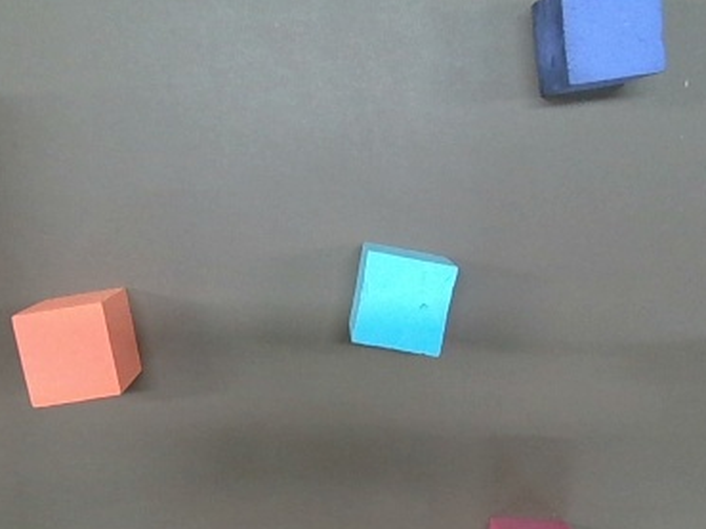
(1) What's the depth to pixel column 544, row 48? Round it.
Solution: 49cm
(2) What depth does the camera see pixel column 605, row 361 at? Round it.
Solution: 54cm
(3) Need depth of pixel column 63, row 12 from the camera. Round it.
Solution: 49cm
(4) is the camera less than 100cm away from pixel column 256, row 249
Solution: yes
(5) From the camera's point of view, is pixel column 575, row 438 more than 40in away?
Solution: no
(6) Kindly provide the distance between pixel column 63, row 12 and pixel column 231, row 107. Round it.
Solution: 13cm
